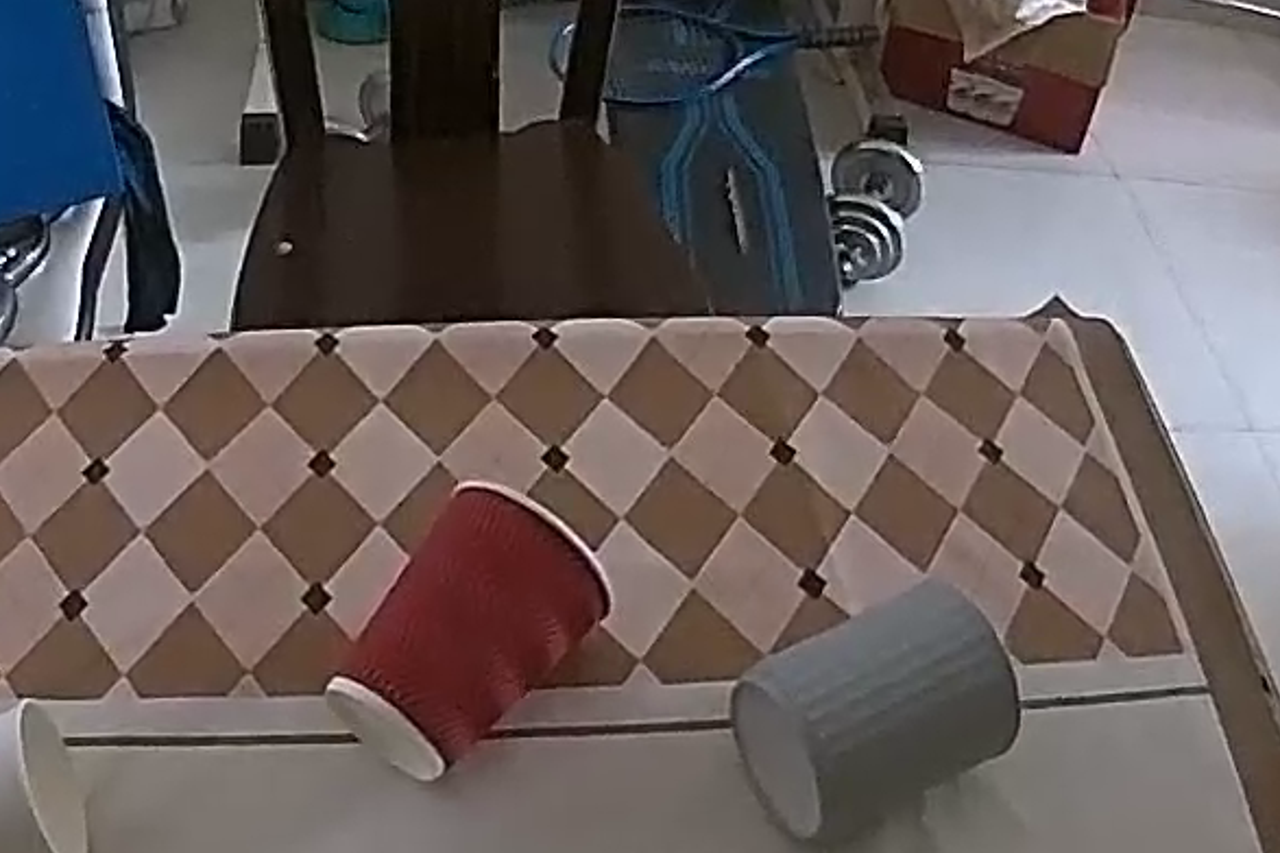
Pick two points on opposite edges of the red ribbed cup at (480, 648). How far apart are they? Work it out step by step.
True size ≈ 7.5 cm
Edge pixels: (394, 576), (531, 691)
Size in pixels = sqrt((531 - 394)^2 + (691 - 576)^2) = 179 px
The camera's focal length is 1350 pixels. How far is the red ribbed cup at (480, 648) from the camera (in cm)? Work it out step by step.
Distance = focal length * true size / size in pixels = 1350 * 7.5 / 179 = 56.6 cm
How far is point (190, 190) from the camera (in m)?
1.95
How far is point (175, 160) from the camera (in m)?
2.00
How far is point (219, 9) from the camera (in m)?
2.28
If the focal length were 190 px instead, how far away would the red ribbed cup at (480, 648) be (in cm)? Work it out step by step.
Distance = focal length * true size / size in pixels = 190 * 7.5 / 179 = 8.0 cm
